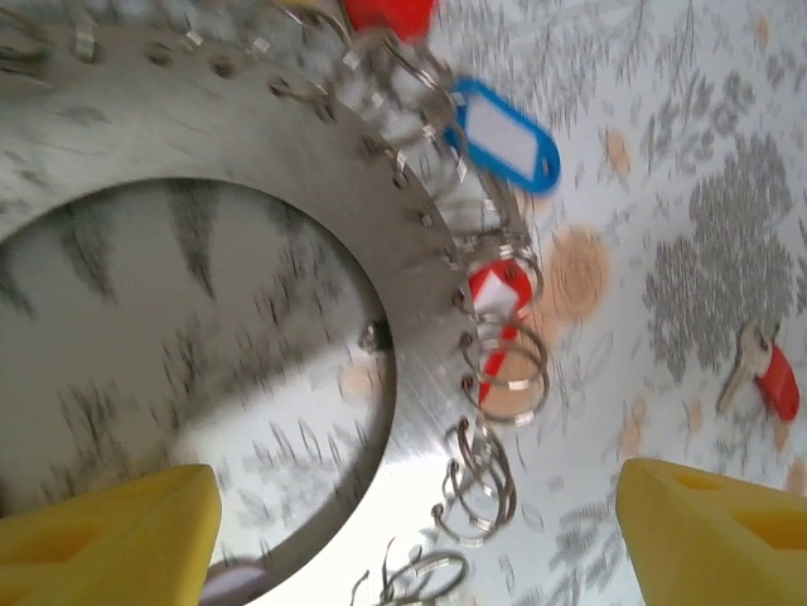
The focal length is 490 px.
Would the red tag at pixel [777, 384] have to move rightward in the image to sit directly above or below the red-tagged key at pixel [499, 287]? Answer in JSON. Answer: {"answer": "no"}
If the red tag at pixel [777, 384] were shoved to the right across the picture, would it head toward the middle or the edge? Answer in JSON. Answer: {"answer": "the edge"}
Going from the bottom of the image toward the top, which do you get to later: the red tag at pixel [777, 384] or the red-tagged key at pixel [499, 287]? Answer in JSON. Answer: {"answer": "the red-tagged key"}
